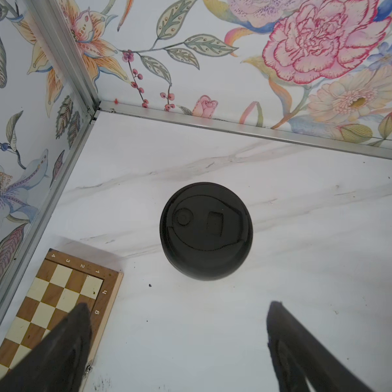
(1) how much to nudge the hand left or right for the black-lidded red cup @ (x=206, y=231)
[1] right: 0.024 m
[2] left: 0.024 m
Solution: 1
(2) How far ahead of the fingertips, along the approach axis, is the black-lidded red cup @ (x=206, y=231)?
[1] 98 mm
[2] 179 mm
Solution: 1
